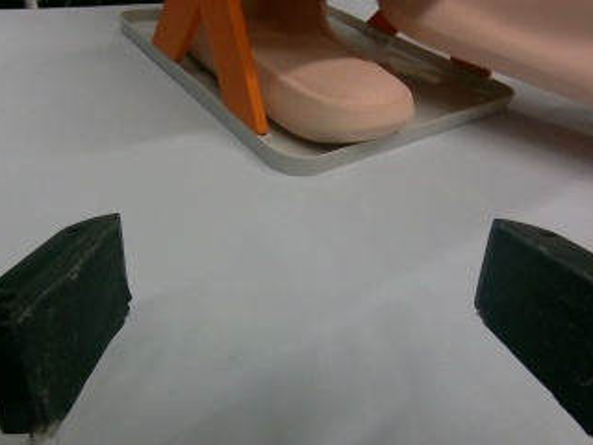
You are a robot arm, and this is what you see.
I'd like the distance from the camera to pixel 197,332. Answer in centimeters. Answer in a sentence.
From the viewpoint of this photo, pixel 197,332 is 13.9 cm away.

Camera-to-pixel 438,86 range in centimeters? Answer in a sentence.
As far as I can tell, pixel 438,86 is 34.3 cm from the camera.

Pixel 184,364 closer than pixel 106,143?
yes

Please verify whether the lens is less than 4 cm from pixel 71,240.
no

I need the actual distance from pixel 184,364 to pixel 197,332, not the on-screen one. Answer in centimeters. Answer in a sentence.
The distance of pixel 184,364 from pixel 197,332 is about 1.2 cm.

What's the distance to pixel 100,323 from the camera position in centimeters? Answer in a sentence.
The z-distance from the camera to pixel 100,323 is 8.0 cm.

